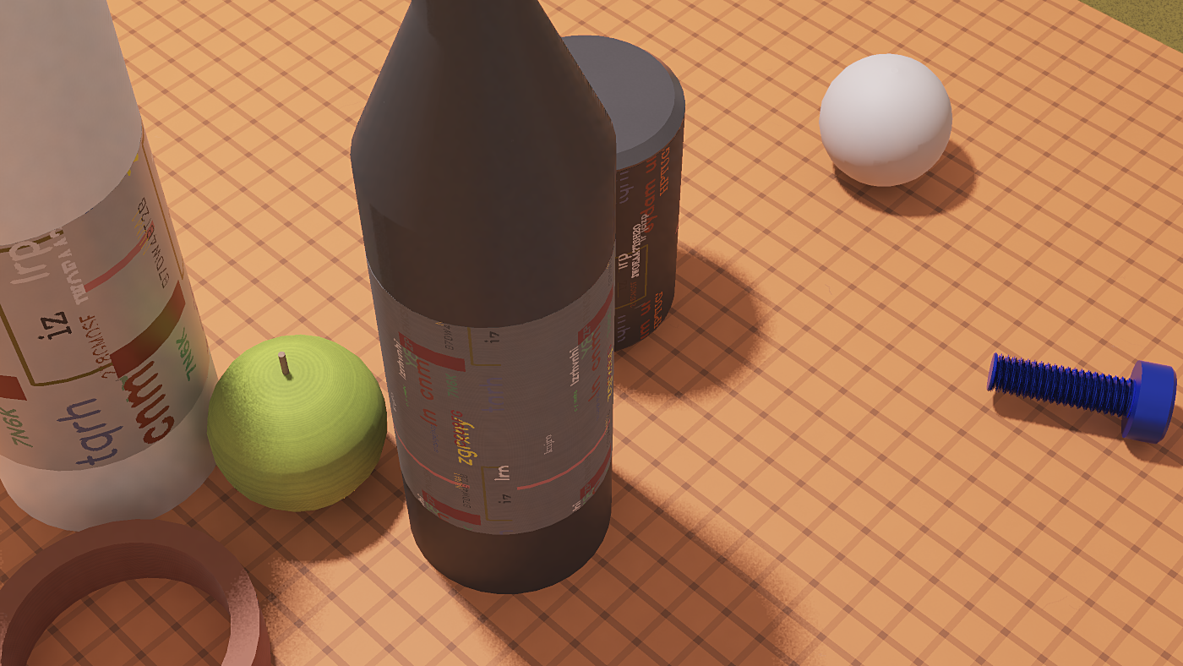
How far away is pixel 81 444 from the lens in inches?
21.75

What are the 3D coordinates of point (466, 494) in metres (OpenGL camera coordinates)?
(-0.041, -0.054, -0.530)

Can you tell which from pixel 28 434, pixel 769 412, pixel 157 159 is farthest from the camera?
pixel 157 159

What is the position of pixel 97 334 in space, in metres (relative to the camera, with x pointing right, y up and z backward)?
(-0.160, 0.000, -0.518)

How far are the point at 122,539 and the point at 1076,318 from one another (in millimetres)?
384

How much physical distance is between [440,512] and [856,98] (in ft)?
0.850

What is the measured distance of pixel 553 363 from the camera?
0.482 meters

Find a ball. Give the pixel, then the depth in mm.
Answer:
(885,120), 665 mm

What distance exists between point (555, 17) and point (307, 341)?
270 mm

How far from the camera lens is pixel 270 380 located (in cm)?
56.3

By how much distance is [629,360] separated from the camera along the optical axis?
645 millimetres

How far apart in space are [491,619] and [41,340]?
182 mm

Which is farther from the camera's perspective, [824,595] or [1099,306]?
[1099,306]

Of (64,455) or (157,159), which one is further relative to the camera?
(157,159)

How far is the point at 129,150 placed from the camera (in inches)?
19.43

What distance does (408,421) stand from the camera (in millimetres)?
517

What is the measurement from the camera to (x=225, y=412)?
0.565 meters

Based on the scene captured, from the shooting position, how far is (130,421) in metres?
0.554
